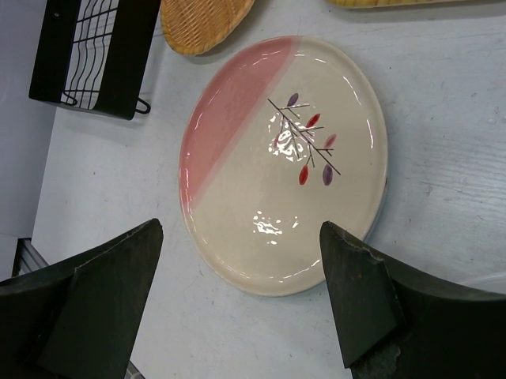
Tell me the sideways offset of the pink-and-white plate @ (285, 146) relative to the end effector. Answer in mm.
31 millimetres to the right
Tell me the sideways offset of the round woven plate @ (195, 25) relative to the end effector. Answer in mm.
61 millimetres to the left
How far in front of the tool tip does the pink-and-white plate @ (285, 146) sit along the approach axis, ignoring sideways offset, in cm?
10.4 centimetres
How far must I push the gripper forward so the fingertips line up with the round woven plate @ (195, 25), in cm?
28.9 centimetres
